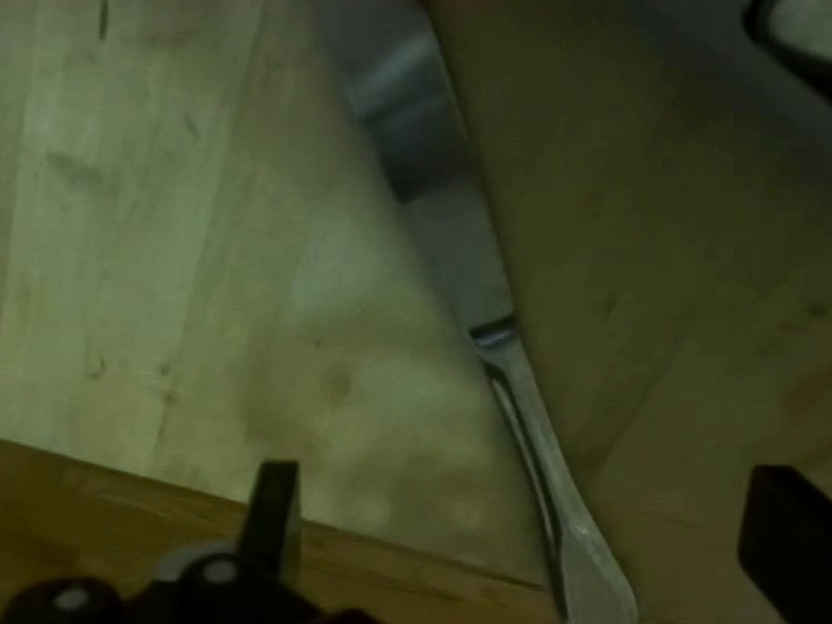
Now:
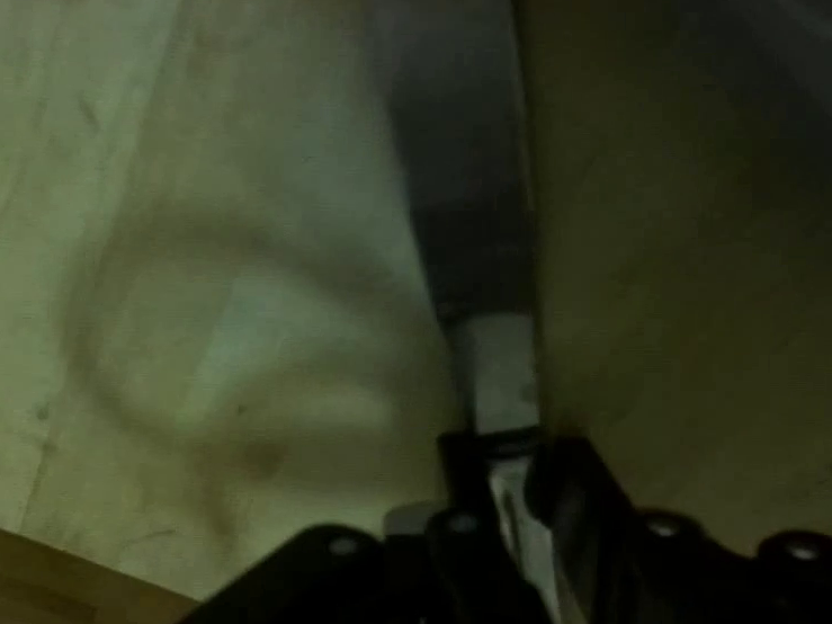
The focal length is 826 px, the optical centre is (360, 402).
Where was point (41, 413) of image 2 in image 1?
[163, 369]
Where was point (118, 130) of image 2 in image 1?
[213, 136]
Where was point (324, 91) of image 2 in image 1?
[360, 87]
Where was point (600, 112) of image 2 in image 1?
[560, 74]
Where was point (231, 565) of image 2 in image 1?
[321, 481]
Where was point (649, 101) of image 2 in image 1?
[594, 61]
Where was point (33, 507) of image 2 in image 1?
[159, 451]
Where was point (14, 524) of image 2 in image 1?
[144, 468]
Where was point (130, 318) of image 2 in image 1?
[229, 281]
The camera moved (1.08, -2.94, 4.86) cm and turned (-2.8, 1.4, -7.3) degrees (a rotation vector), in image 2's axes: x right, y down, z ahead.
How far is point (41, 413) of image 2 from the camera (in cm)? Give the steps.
Match in image 1: (163, 369)
Lens distortion: small
Without the rotation = (163, 369) rotated by (2.8, -1.4, 7.3) degrees = (149, 302)
Disparity in y = 302 - 413 = -111 px
Pixels from centre = 302 - 402 = -100 px
Depth = (focal length * move down - pixels from centre * move ahead) / disparity = (826 * (-2.94) - (-100) * 4.86) / (-111) = (-2428.44 - (-486)) / (-111) = -1942.44 / (-111) = 17.5 cm
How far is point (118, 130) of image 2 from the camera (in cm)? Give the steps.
Match in image 1: (213, 136)
Lens distortion: small
Without the rotation = (213, 136) rotated by (2.8, -1.4, 7.3) degrees = (228, 71)
Disparity in x = 228 - 118 = 110 px
Pixels from centre = 228 - 360 = -132 px
Depth = (focal length * move right - pixels from centre * move ahead) / disparity = (826 * 1.08 - (-132) * 4.86) / 110 = (892.08 - (-641.52)) / 110 = 1533.6 / 110 = 13.9 cm
